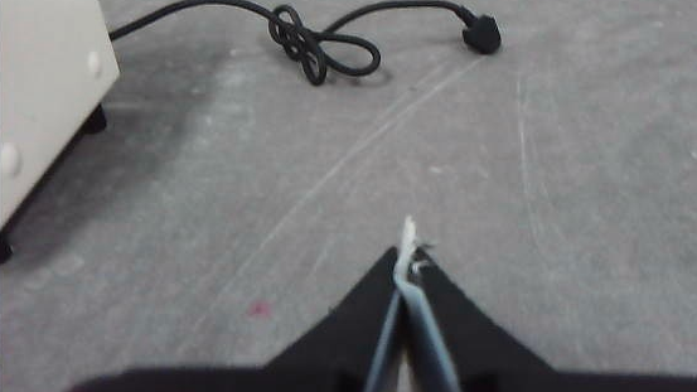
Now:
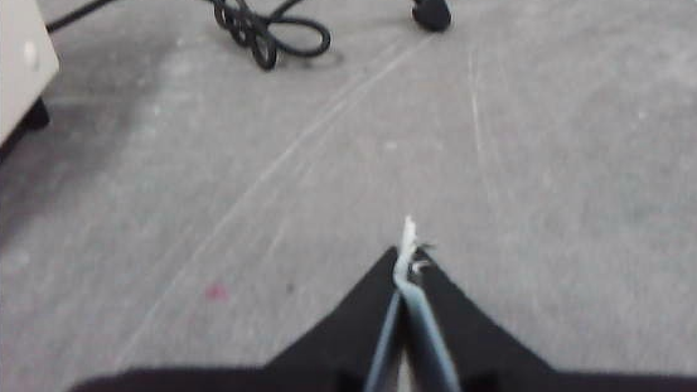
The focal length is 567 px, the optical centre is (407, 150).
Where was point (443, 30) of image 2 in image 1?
[492, 53]
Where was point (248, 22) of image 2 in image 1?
[301, 37]
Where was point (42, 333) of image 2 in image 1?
[92, 338]
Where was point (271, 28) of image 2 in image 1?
[322, 45]
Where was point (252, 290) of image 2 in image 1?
[295, 310]
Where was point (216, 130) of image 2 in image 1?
[265, 144]
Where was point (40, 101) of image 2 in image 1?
[100, 106]
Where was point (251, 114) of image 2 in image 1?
[300, 129]
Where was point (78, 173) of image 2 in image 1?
[133, 179]
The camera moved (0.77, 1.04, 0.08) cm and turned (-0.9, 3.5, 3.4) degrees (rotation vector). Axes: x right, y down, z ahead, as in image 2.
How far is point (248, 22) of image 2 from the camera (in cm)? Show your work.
Match in image 1: (301, 37)
Lens distortion: small
With the camera's turn undone = (301, 37) rotated by (0.9, -3.5, -3.4) degrees = (257, 34)
Shift in y = 34 - 22 = 12 px
Pixels from centre = 34 - 150 = -116 px
Depth = (focal length * move down - pixels from centre * move ahead) / shift = (567 * 1.04 - (-116) * 0.08) / 12 = (589.68 - (-9.28)) / 12 = 598.96 / 12 = 49.9 cm
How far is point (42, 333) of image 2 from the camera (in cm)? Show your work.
Match in image 1: (92, 338)
Lens distortion: small
With the camera's turn undone = (92, 338) rotated by (0.9, -3.5, -3.4) degrees = (59, 355)
Shift in y = 355 - 333 = 22 px
Pixels from centre = 355 - 150 = 205 px
Depth = (focal length * move down - pixels from centre * move ahead) / shift = (567 * 1.04 - 205 * 0.08) / 22 = (589.68 - 16.4) / 22 = 573.28 / 22 = 26.1 cm
